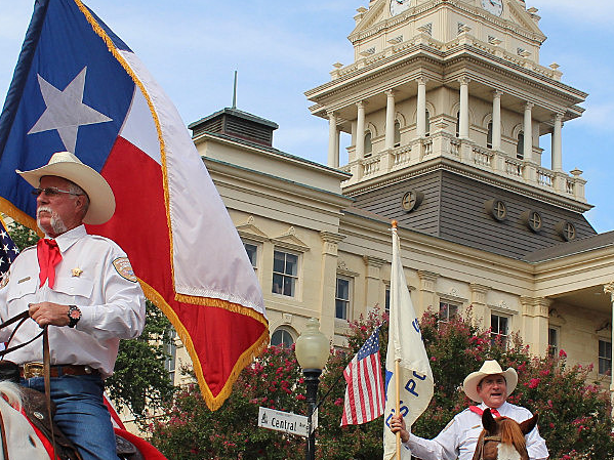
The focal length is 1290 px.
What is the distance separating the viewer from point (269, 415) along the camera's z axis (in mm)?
16731

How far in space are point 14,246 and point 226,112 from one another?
3824cm

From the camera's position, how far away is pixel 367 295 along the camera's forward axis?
164 feet

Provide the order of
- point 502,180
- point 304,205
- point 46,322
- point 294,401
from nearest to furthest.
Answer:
point 46,322
point 294,401
point 304,205
point 502,180

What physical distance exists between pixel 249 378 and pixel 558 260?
2466cm

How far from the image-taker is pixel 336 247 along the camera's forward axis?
160ft

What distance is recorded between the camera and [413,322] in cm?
1711

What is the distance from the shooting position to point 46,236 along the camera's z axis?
6877 millimetres

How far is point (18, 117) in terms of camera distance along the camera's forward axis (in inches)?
337

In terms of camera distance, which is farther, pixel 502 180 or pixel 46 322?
pixel 502 180

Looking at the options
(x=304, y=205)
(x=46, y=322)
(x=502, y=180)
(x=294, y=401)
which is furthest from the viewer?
(x=502, y=180)

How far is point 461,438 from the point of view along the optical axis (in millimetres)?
10060

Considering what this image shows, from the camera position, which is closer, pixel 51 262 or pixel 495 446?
pixel 51 262

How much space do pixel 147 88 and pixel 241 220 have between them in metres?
36.7

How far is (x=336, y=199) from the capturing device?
48411 millimetres

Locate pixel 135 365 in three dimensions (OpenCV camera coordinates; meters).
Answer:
(-4.21, 3.34, 31.83)

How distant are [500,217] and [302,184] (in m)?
14.1

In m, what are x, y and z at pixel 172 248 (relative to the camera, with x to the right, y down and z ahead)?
(-0.87, 0.12, 8.46)

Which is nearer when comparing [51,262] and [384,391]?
[51,262]

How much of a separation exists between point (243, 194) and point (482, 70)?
1950cm

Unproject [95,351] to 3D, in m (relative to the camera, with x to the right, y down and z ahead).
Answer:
(-1.07, 0.62, 6.56)

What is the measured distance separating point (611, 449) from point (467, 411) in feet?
98.5

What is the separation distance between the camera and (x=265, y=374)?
115 ft
